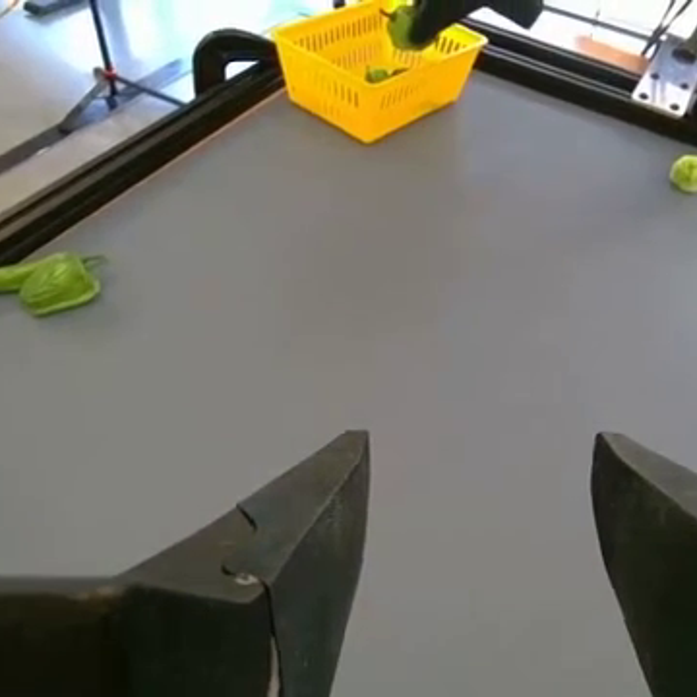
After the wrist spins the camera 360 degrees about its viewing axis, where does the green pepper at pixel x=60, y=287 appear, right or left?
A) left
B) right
A
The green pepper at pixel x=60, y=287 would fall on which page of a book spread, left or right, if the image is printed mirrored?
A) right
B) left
A
